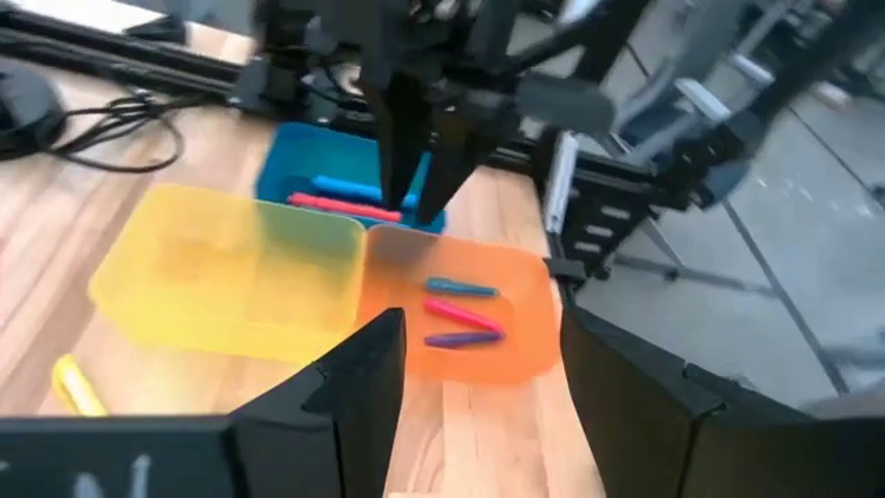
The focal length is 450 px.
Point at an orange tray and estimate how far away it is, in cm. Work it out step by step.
Pixel: (410, 256)
Edge pixels: (447, 380), (472, 242)
Size in pixels = √((472 - 447)² + (380 - 242)²) = 140 px
Real size ≈ 13.6 cm
Depth = focal length · real size / size in pixels = 450 · 13.6 / 140 = 43.7 cm
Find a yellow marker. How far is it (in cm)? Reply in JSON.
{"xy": [72, 386], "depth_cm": 31.6}
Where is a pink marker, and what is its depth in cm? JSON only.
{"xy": [437, 306], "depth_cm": 45.9}
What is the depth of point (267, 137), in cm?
55.4
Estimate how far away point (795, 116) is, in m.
4.08
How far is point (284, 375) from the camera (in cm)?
37.7
